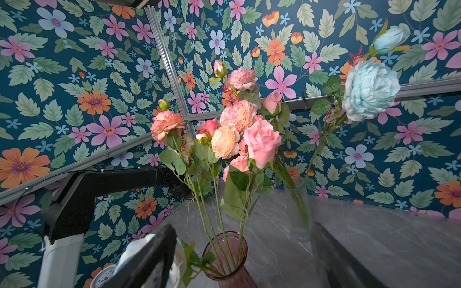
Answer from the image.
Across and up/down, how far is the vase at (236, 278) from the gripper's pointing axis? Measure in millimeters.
Left by 5 millimeters, down by 268 millimeters
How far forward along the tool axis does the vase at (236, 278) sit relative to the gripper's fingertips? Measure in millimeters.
102 millimeters
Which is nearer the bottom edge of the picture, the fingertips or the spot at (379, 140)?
The fingertips
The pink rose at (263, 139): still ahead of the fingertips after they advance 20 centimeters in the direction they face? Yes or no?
No
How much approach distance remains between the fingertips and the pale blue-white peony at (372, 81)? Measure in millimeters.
162 millimeters
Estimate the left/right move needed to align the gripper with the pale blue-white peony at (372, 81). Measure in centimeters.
Right by 17.5 centimeters
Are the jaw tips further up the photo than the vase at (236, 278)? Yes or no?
Yes
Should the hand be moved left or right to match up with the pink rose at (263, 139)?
Right
